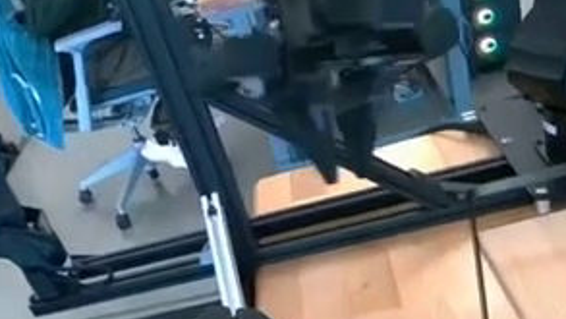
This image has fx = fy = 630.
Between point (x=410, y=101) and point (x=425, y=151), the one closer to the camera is point (x=425, y=151).
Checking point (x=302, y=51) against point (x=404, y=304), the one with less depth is point (x=302, y=51).
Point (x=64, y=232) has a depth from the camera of 2.64 metres.
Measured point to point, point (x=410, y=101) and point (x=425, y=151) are 1.47 metres apart.
